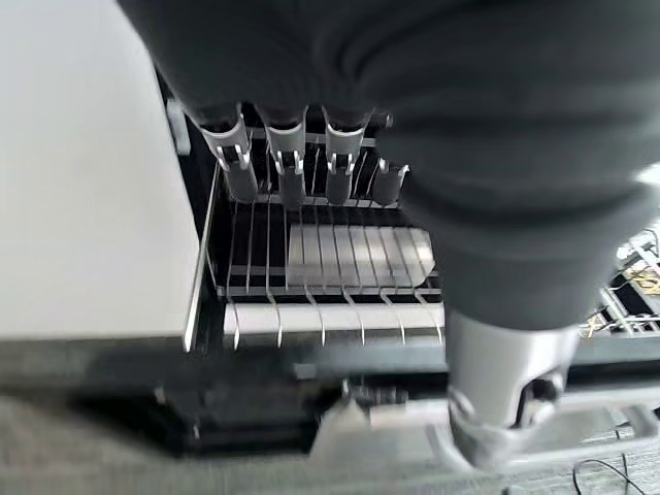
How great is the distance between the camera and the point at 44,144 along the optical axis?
1.147ft

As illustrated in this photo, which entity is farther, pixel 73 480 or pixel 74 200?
pixel 73 480

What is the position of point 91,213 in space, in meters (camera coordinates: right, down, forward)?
(-0.330, -0.073, 0.432)

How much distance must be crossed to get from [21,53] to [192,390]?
0.37m

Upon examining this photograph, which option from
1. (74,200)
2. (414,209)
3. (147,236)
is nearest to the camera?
(414,209)

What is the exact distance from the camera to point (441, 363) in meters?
0.12

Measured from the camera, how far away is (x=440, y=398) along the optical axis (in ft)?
0.38

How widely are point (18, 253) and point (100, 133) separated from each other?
278 mm

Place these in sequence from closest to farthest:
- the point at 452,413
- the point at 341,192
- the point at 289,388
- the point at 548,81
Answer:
the point at 548,81
the point at 452,413
the point at 289,388
the point at 341,192

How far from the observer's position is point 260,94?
75mm

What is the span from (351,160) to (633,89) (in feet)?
0.40

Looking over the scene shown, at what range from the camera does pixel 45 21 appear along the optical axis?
26.4 cm

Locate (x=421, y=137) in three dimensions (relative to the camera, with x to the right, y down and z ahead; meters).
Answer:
(0.014, -0.021, 0.052)

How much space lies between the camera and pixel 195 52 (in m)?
0.06

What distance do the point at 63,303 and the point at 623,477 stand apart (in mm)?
1198

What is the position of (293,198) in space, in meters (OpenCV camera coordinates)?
(-0.025, -0.041, 0.190)

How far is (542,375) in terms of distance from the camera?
6.6cm

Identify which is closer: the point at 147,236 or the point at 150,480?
the point at 147,236

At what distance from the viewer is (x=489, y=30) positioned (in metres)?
0.04

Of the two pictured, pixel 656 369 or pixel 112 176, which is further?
pixel 112 176

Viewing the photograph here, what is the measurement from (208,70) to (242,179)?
104mm

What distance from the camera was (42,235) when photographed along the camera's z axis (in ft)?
1.48
